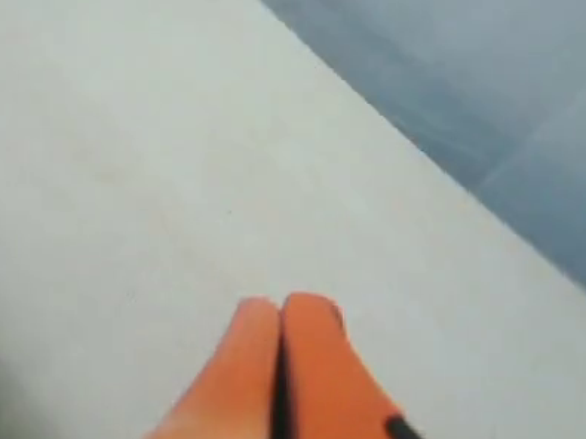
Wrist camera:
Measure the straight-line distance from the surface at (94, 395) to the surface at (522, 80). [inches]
about 13.1 inches
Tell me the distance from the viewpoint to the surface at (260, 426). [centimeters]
about 8.1 centimeters
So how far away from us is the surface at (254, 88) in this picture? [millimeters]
about 440 millimeters
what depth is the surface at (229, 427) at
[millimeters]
about 80 millimeters
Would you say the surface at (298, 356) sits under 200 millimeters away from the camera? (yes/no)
yes
